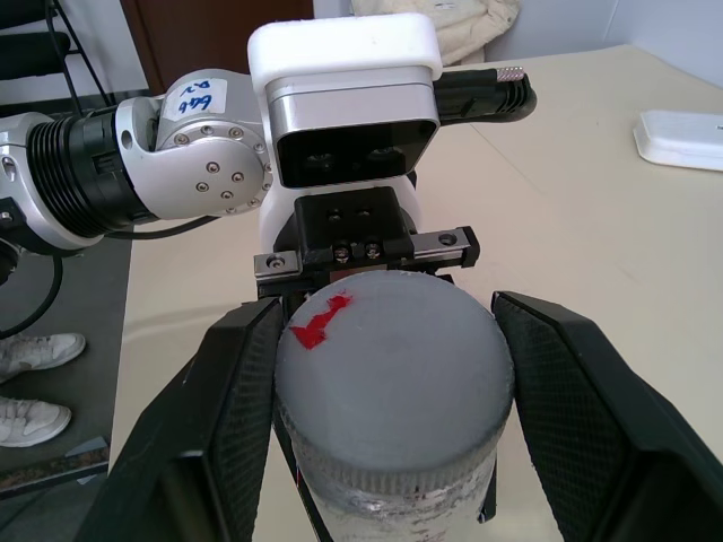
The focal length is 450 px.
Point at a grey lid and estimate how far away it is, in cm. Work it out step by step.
Position in the image: (402, 390)
Edges: (278, 363), (511, 380)
Size in the image = √((511 - 278)² + (380 - 363)²) = 234 px
Actual size ≈ 4.6 cm
Depth = focal length · actual size / size in the image = 450 · 4.6 / 234 = 8.8 cm
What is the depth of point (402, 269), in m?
0.151
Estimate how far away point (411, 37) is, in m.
0.104
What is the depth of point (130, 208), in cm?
21.0
